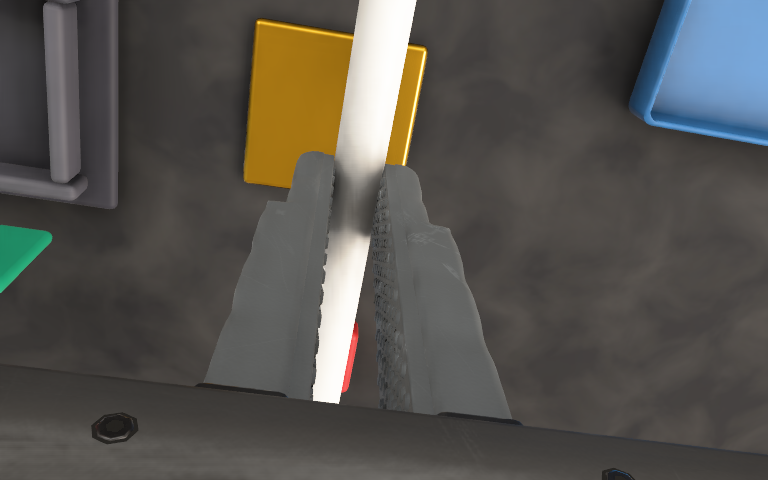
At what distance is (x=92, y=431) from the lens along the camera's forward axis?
68 mm

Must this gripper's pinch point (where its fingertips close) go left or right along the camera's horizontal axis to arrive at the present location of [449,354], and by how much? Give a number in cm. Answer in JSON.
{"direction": "right", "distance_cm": 2.1}

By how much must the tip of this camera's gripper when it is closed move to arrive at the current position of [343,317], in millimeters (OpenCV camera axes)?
(-4, 42, 9)

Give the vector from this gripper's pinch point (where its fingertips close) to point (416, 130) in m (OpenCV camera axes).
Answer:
(0.026, -0.039, 0.106)

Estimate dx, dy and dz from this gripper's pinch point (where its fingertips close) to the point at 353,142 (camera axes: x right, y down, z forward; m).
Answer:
(0.001, -0.014, -0.018)

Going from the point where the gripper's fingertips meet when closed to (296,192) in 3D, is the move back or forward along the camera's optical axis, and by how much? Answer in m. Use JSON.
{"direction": "back", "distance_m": 0.040}

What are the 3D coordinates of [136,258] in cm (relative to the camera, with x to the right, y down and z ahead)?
(-13.2, 1.0, 33.9)

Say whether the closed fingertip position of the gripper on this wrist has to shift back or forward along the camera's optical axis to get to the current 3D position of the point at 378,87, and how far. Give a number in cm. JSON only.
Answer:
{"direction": "back", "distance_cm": 2.5}

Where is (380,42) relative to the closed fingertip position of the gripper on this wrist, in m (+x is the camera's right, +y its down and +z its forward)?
(0.009, -0.040, -0.030)

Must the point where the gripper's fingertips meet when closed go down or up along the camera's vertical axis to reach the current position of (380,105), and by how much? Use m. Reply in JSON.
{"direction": "up", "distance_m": 0.024}

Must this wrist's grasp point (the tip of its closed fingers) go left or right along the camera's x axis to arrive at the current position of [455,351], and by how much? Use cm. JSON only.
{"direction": "right", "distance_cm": 2.3}

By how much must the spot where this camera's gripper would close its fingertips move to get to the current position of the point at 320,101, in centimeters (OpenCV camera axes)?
(-2.0, -5.0, 9.2)

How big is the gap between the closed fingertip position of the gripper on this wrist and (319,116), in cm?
10.7

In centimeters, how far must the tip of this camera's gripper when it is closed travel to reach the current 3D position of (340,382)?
7.2

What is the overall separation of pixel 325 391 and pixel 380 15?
130 mm

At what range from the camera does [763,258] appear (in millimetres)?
353

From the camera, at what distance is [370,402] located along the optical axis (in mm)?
387

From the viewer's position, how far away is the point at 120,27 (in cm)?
28.7
